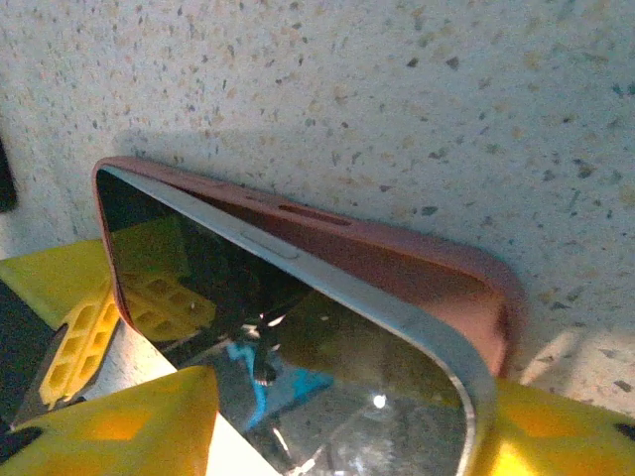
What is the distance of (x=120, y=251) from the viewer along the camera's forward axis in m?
0.143

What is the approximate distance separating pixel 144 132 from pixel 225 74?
0.046m

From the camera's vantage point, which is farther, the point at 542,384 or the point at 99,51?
the point at 99,51

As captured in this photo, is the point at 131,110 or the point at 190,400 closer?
the point at 190,400

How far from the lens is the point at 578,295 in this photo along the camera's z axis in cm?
7.7

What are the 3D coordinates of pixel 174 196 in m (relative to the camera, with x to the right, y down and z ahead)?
(-0.041, -0.013, 0.109)

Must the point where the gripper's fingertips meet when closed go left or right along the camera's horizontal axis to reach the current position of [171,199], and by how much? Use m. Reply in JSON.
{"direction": "left", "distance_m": 0.042}

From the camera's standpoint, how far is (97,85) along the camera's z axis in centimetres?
14.6

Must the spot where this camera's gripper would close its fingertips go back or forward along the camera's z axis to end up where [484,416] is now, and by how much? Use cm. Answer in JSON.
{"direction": "back", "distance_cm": 2.7}

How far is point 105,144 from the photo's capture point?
0.154 m

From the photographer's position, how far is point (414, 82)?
0.083 m

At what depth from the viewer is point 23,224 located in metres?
0.224

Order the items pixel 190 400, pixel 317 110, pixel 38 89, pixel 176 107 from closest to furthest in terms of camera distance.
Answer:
pixel 190 400, pixel 317 110, pixel 176 107, pixel 38 89

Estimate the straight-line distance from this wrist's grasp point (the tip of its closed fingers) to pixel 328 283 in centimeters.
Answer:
3.2

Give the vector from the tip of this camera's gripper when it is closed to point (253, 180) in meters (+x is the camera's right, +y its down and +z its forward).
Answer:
(-0.021, -0.053, 0.024)

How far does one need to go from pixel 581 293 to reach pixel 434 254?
30mm

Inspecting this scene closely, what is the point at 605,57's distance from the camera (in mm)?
65

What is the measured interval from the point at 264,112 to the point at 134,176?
0.048 m

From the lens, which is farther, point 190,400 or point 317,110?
point 317,110

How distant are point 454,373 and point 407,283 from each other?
3.0 centimetres

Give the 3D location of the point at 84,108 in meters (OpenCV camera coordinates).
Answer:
(-0.094, -0.054, 0.155)

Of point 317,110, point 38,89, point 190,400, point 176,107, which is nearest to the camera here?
point 190,400

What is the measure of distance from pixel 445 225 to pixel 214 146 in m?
0.074

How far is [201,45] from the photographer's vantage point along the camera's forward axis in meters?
0.112

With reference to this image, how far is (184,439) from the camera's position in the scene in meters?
0.074

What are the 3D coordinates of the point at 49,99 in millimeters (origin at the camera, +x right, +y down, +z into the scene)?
(-118, -62, 168)

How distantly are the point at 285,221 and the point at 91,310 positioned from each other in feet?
0.338
